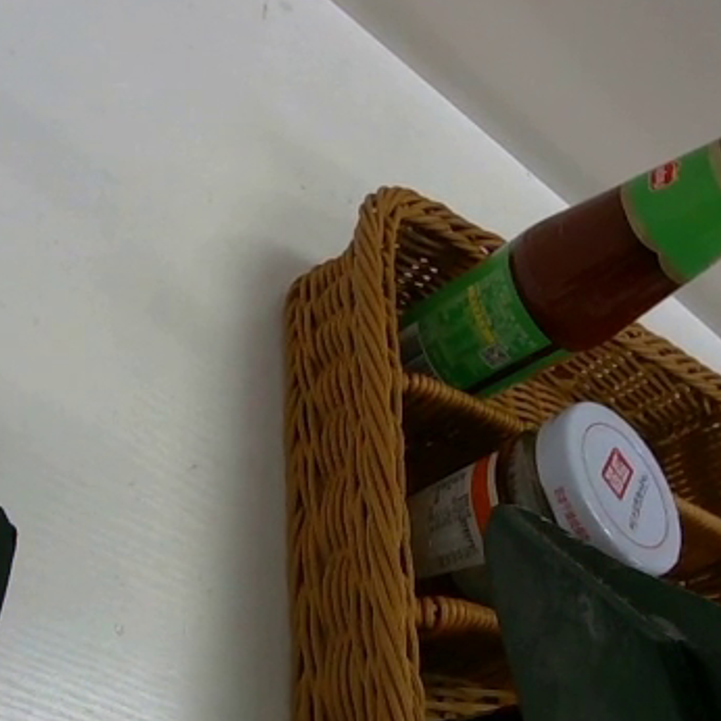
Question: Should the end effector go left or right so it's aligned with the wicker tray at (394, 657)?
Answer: Right

